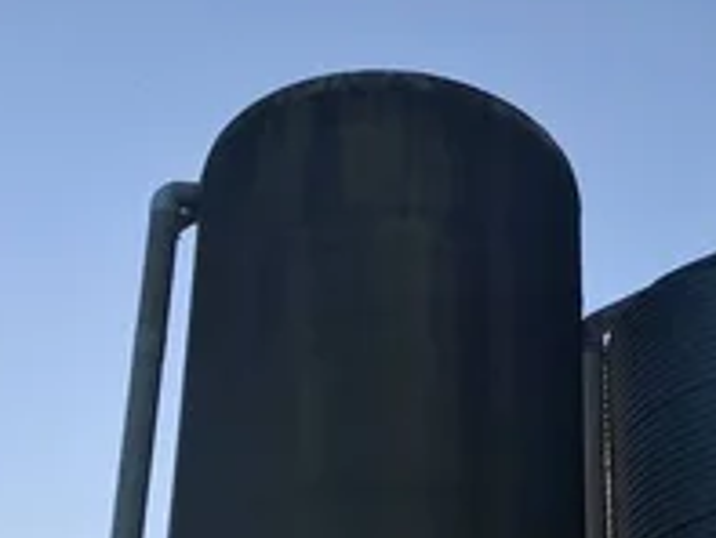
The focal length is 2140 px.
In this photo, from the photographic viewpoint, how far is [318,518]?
1945 cm

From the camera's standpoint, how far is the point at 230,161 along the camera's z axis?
22.6 meters

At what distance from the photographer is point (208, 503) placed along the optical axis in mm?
20164

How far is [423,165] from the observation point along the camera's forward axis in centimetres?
2161

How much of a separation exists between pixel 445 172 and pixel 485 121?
37.9 inches

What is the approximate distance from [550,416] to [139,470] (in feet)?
13.5

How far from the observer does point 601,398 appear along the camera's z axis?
77.8 ft

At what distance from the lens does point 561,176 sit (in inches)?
904

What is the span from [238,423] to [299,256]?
1803mm

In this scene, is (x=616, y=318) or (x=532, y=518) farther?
(x=616, y=318)

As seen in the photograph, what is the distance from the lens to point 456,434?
20.0 meters

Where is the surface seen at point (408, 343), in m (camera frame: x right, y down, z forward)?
(0.48, 0.71, 20.39)

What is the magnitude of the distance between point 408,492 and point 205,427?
2.33 m

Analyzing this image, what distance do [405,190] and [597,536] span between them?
174 inches

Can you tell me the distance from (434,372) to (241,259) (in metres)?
2.48

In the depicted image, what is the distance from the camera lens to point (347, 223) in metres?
21.2

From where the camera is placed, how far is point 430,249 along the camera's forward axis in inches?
829

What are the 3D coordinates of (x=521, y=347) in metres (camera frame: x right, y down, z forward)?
(1.59, 0.77, 20.99)

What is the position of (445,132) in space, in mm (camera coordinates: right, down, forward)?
(885, -1391, 21925)
